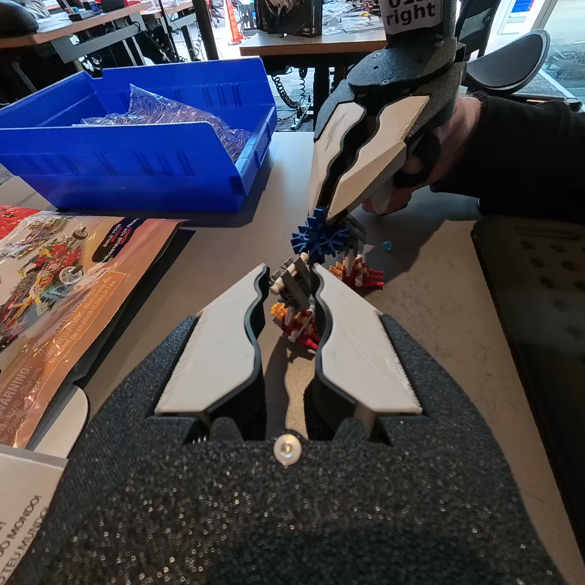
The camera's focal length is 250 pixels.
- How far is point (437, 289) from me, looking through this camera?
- 21.7 cm
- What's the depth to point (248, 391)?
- 6.8 cm
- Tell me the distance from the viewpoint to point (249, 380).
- 7.0 cm
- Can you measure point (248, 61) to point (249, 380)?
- 43.4 cm
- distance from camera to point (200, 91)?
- 36.7 cm
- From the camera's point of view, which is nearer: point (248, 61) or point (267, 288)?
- point (267, 288)
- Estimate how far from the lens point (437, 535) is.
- 4.0 cm
